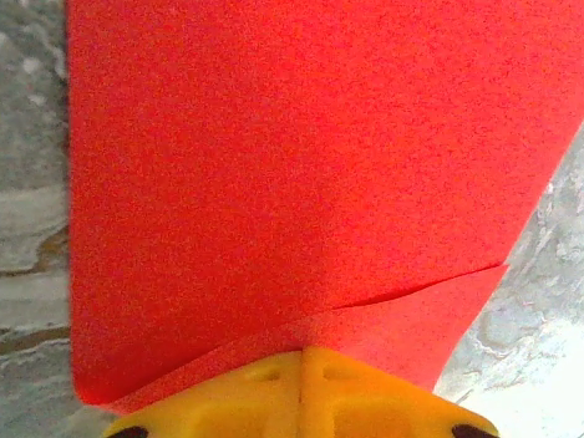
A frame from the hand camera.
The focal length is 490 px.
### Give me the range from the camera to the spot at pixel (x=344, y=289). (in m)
0.090

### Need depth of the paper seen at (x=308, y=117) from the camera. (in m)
0.063

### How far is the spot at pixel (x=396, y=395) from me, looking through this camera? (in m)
0.072

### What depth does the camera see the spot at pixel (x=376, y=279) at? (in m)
0.095

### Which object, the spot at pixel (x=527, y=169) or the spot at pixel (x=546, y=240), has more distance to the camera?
spot at pixel (x=546, y=240)

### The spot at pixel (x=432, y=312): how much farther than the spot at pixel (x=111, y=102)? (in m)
0.072

